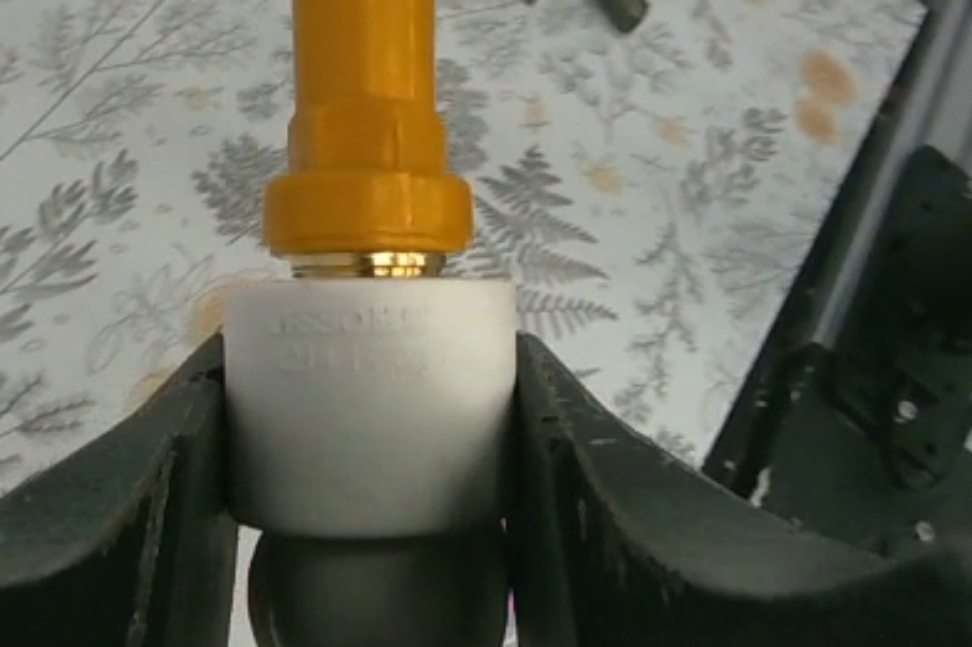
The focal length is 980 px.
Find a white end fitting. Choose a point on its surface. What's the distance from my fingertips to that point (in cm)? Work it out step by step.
Where the fingertips would meet: at (378, 364), depth ≈ 14.9 cm
White end fitting: at (368, 382), depth ≈ 11.3 cm
Forward = object depth - fingertip depth = 11.3 - 14.9 = -3.6 cm
Right of the fingertips ≈ -0.1 cm
Down from the fingertips ≈ -0.3 cm
Straight-line distance = sqrt(forward^2 + right^2 + down^2) = sqrt((-3.6)^2 + (-0.1)^2 + (-0.3)^2) = 3.6 cm
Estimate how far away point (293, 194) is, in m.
0.118
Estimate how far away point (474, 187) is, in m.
0.430
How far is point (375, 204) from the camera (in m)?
0.116
